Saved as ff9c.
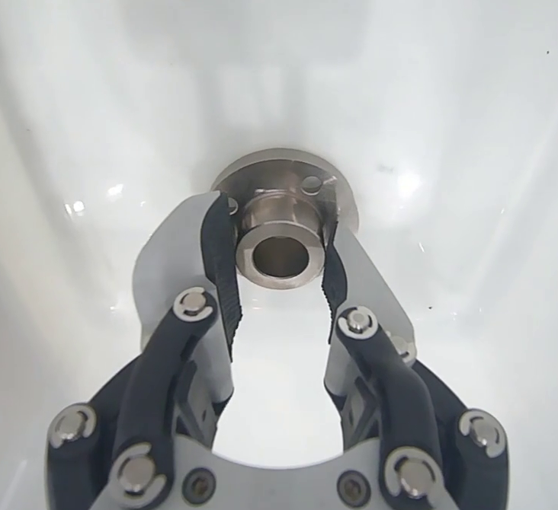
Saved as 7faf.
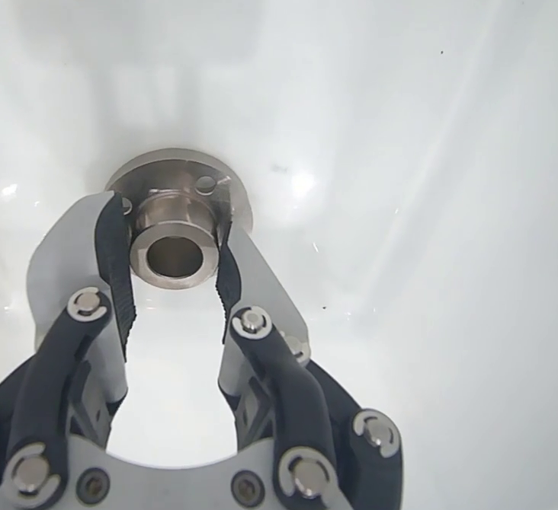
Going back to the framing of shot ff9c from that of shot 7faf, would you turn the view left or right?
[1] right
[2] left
2
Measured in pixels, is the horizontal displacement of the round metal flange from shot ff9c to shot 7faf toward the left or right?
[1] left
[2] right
1
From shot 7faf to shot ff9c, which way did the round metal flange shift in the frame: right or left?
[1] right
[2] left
1
